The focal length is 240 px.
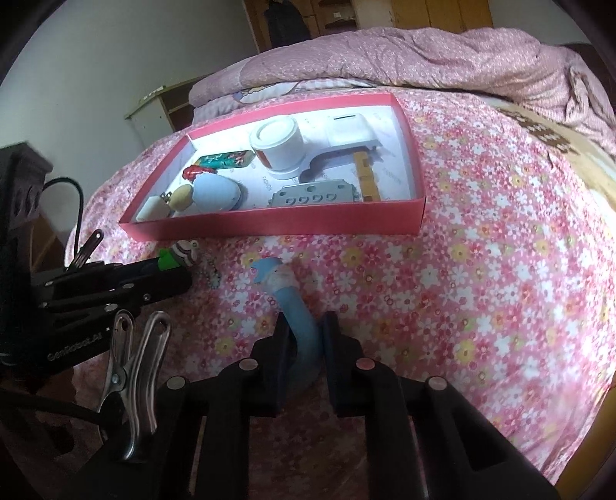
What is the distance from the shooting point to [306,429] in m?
0.10

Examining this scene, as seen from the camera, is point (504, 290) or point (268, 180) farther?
point (268, 180)

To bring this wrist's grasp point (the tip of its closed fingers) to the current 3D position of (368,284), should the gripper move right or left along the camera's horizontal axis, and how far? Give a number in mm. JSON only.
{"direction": "right", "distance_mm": 33}

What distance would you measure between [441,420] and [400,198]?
0.15m

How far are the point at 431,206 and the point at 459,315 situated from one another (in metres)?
0.08

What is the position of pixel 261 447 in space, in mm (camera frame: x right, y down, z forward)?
(-24, 100, 94)

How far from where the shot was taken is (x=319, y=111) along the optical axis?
238 mm

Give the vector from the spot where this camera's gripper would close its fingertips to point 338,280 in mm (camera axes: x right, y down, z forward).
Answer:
(17, -23, 9)

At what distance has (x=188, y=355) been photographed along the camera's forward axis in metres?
0.13

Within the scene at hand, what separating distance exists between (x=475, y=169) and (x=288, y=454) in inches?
9.52

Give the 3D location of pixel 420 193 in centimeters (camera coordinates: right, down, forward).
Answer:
(6.7, -3.9, 12.7)

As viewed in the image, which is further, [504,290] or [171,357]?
[171,357]

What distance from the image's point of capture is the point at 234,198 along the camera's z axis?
0.615 feet

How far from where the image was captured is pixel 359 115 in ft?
0.66

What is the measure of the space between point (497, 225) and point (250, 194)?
0.20 m

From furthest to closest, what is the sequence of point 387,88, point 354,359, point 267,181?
1. point 387,88
2. point 267,181
3. point 354,359

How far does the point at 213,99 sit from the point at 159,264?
924mm

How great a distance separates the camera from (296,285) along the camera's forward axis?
123mm

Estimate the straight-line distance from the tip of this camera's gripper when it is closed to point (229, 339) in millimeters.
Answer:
52

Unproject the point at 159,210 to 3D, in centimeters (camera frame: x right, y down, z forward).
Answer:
(-15.4, -4.9, 20.6)

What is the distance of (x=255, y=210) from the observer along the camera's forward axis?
145 mm

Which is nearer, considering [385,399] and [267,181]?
[385,399]

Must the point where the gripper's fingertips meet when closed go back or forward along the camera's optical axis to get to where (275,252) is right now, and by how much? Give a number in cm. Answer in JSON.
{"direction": "forward", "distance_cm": 3.1}

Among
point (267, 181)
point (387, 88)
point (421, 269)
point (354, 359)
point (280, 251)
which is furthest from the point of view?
point (387, 88)

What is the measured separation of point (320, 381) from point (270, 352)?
0.04 meters

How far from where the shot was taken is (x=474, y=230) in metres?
0.13

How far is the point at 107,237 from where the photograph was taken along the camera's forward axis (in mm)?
248
